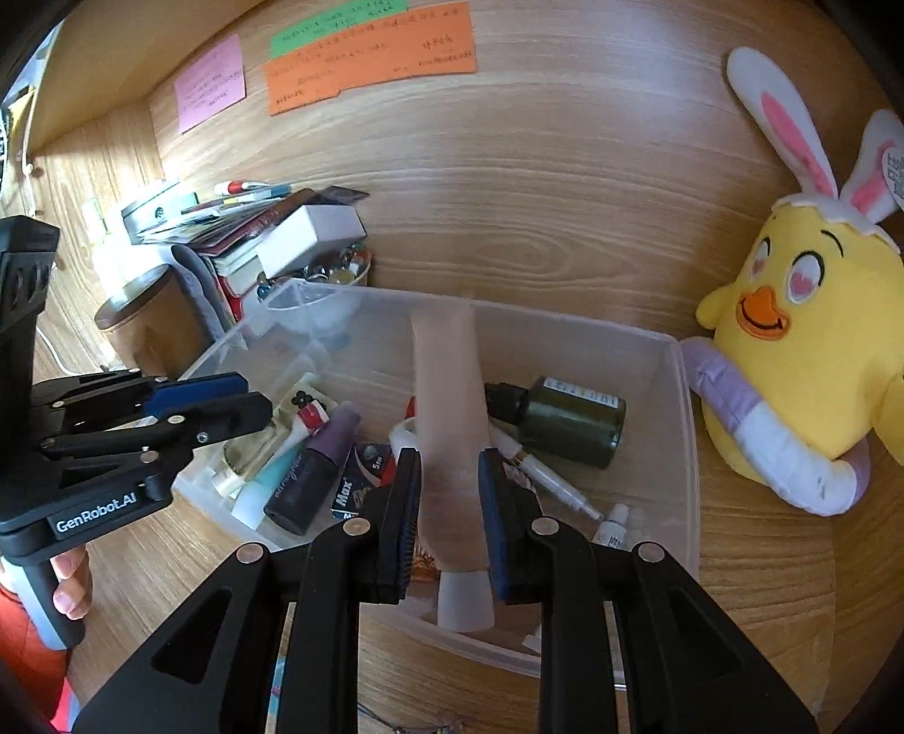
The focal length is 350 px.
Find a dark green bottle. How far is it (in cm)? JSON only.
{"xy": [563, 419], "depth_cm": 17.2}
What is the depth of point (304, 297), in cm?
23.7
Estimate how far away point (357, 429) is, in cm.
22.4
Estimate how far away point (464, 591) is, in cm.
9.3
